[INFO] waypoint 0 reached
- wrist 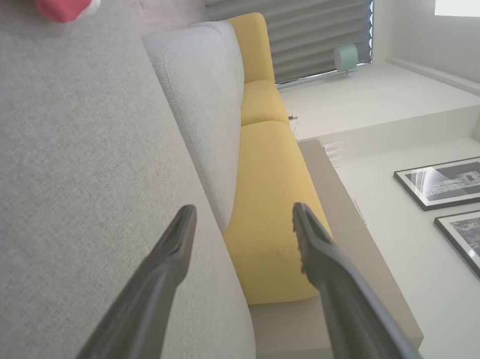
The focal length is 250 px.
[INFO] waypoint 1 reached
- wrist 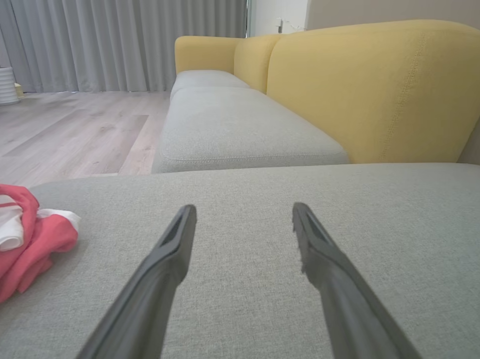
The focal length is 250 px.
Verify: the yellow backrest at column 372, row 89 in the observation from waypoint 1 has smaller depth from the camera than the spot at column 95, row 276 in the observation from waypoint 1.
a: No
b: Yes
a
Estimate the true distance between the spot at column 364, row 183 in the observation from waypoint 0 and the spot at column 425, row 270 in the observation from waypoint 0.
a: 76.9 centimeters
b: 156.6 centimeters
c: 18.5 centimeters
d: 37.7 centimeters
a
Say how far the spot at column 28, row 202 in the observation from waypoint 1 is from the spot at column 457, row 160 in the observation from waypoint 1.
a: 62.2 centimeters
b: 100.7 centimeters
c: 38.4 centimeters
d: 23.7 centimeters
b
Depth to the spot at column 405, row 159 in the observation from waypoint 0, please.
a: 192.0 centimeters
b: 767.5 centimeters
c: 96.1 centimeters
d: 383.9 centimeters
a
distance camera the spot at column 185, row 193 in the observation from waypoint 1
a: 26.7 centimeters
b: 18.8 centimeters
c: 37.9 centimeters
c
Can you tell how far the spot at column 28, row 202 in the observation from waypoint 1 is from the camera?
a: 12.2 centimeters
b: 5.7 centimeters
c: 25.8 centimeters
c
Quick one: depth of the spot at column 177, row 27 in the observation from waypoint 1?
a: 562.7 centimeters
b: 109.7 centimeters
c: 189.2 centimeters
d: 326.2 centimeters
d
